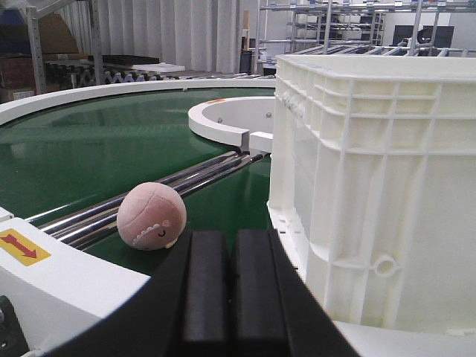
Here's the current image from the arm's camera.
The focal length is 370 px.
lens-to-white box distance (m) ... 0.268
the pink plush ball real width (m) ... 0.082
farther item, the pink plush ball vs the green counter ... green counter
